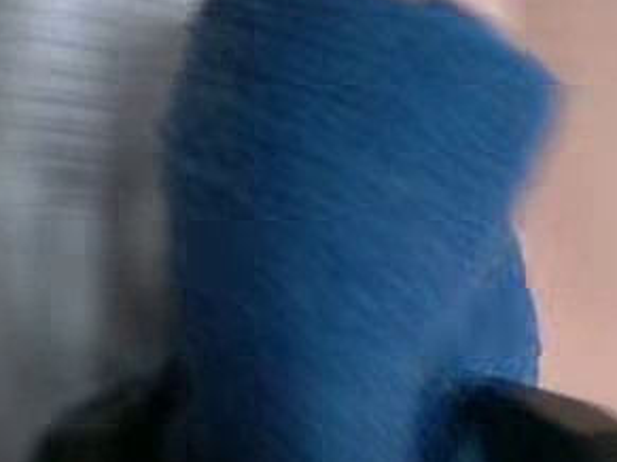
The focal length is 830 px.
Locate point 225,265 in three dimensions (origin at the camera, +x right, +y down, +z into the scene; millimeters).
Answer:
(-7, 3, 75)

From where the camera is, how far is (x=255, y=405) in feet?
0.24

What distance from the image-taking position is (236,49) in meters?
0.08

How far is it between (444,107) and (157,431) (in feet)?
0.14

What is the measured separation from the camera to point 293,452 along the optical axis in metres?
0.07

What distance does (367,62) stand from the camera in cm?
7.6

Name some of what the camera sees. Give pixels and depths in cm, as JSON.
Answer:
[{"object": "folded blue sock", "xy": [327, 342], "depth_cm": 7.2}]

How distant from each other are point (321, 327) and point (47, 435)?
2.9cm

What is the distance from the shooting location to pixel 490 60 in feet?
0.29

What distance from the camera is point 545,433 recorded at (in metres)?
0.08

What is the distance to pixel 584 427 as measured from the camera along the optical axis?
0.261 ft

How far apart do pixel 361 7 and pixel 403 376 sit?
3.4 cm

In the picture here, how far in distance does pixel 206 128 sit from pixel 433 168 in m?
0.02

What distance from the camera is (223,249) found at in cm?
7.5

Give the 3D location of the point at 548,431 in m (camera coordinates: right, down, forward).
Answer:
(0.023, 0.020, 0.080)
